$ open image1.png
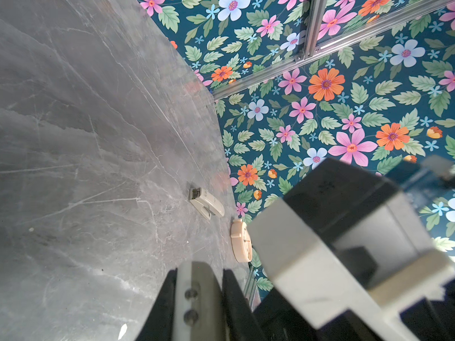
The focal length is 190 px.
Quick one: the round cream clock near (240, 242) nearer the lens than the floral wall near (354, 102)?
Yes

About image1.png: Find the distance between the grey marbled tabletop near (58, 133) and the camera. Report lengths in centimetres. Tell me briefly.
Maybe 16.8 cm.

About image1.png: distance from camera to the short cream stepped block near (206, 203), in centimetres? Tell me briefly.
41.8 cm from the camera.

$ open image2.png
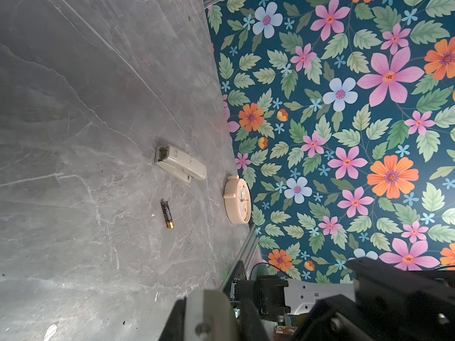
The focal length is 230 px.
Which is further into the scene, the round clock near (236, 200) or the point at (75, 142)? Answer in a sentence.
The farther one is the round clock near (236, 200).

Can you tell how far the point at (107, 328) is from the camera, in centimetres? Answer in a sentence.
It's roughly 24.5 cm from the lens.

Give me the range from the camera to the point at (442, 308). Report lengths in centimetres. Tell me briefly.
About 9.7 cm.

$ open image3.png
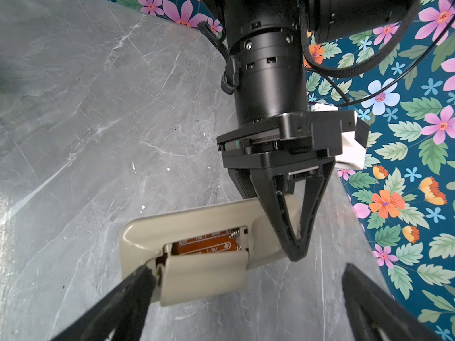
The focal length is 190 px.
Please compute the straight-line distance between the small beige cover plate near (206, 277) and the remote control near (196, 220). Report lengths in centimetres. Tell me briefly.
About 3.5 cm apart.

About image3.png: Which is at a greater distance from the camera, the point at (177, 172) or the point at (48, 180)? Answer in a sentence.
That would be the point at (177, 172).

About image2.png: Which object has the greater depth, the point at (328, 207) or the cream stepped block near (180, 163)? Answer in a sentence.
It's the point at (328, 207).

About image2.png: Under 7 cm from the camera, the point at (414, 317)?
No

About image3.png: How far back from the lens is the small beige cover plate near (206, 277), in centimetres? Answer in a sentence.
It's roughly 12.6 cm from the lens.

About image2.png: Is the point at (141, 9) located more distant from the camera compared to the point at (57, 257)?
Yes

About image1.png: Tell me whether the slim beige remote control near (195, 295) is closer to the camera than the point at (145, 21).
Yes

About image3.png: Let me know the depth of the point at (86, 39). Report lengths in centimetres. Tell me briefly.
Close to 36.9 cm.

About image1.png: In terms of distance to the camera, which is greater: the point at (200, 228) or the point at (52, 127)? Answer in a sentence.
The point at (200, 228) sits farther back.

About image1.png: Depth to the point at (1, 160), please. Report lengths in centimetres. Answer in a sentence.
It's roughly 12.3 cm from the lens.

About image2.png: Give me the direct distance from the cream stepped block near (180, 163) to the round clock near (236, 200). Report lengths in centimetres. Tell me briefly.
26.8 cm

